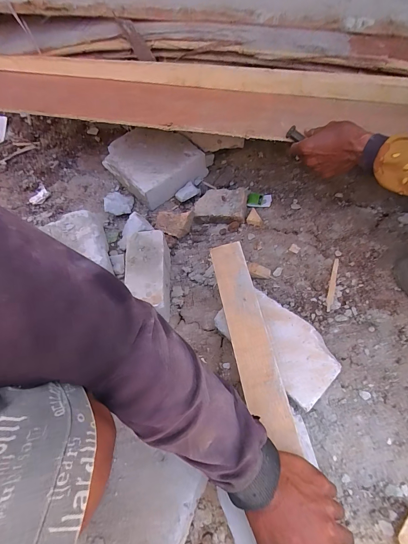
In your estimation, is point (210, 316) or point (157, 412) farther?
point (210, 316)

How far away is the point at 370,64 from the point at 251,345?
2.201 ft

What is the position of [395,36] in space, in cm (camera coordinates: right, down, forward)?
(41.5, -51.1, 62.7)

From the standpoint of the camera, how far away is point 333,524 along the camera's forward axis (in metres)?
0.30

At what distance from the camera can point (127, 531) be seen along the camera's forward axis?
1.235ft

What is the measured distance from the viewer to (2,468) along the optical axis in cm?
13.0

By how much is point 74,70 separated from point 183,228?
56.5 centimetres

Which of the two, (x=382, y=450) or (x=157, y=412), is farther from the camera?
(x=382, y=450)

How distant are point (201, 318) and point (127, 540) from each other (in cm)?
33.8

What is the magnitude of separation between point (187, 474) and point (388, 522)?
287 millimetres

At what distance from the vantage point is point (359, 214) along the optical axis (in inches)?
24.83

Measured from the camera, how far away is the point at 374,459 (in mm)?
432

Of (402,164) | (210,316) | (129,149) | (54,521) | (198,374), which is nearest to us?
(54,521)

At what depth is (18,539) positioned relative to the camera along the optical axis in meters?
0.13

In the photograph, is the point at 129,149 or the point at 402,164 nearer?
the point at 402,164

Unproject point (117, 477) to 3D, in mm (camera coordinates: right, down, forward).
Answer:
(-122, 290, 408)

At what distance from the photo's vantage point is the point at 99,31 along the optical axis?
33.06 inches

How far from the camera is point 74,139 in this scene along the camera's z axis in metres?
1.01

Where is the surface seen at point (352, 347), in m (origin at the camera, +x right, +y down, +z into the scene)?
(0.259, 0.132, 0.503)

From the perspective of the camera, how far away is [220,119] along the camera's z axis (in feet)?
2.25

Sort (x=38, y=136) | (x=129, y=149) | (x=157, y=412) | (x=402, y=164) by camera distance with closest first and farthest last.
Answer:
(x=157, y=412), (x=402, y=164), (x=129, y=149), (x=38, y=136)

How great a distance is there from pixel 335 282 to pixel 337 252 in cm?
6.6

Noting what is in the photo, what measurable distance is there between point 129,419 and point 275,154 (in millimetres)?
756
